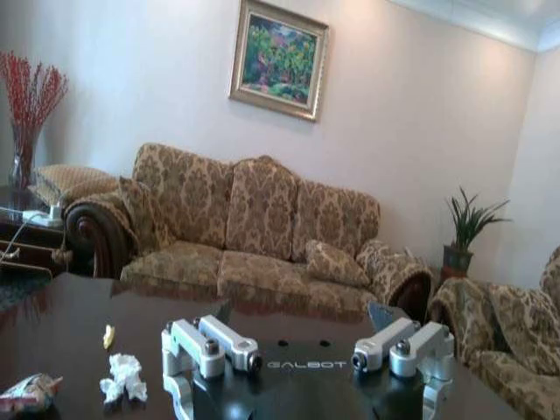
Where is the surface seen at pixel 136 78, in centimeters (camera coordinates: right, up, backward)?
(-126.4, 86.9, -242.3)

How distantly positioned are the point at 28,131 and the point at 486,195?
4.25 meters

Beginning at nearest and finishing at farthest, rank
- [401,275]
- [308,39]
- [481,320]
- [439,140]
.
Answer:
[481,320], [401,275], [308,39], [439,140]

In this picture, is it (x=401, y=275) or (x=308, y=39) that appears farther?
(x=308, y=39)

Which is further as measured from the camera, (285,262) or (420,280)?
(285,262)

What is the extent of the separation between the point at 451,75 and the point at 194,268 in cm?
282.7

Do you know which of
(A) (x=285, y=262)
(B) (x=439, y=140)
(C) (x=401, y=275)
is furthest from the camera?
(B) (x=439, y=140)

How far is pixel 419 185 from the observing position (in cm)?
291.7

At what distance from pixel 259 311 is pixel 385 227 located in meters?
1.99

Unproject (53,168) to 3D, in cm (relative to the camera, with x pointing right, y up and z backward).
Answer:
(-162.4, 23.8, -199.0)

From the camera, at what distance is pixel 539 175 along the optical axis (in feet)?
9.28

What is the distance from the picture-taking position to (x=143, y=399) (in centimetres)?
69.6

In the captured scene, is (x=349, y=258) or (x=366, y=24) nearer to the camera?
(x=349, y=258)

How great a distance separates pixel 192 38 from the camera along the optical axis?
2.46m

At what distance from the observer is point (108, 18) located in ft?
7.70

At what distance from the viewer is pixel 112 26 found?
7.727 feet

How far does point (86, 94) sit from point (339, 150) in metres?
2.27

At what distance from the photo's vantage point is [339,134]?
275.2 centimetres

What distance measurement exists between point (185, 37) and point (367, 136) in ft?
5.90

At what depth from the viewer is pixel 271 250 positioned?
7.735ft

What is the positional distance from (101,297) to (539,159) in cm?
377.7

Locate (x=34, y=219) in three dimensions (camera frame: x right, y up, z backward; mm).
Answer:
(-1465, -26, -1656)

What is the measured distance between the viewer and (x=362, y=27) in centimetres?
268.1
